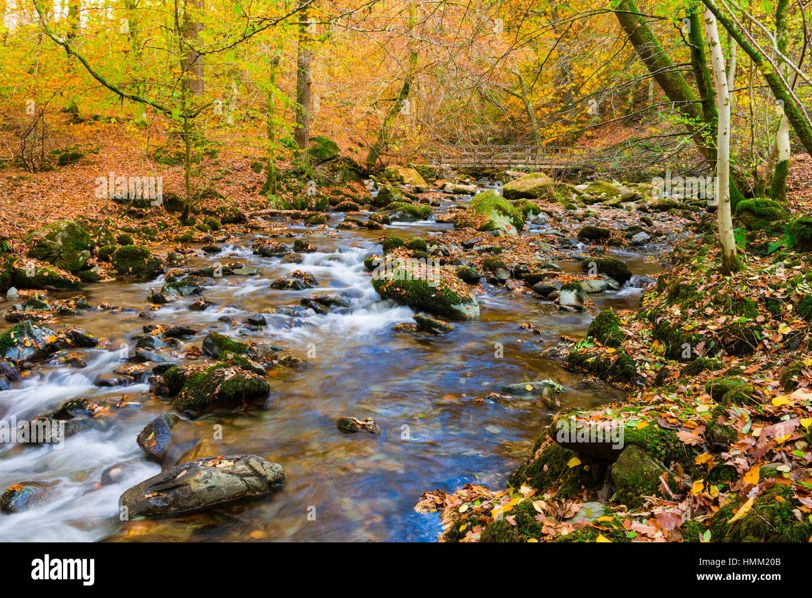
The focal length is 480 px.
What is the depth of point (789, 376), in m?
3.707
